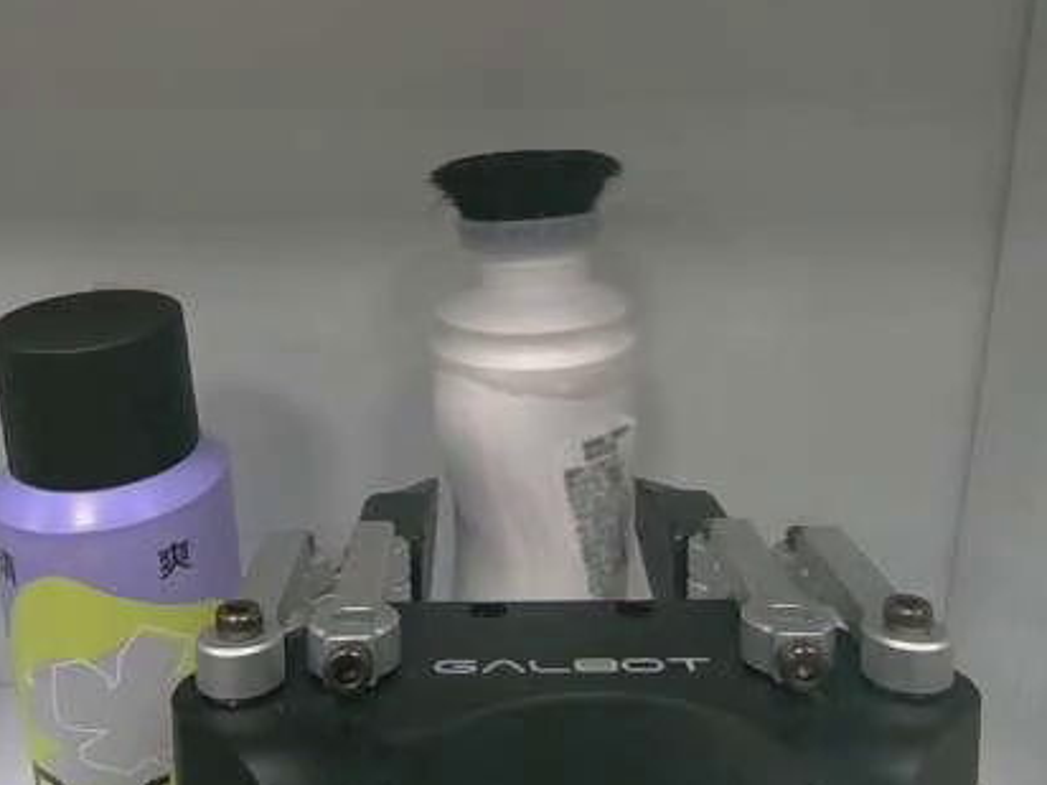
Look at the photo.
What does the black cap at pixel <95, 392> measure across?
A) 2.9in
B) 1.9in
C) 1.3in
C
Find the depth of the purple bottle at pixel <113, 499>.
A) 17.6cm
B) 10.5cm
A
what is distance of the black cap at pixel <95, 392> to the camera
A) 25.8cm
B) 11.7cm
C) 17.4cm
C
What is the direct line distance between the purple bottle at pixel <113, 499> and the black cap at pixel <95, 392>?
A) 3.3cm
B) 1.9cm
B
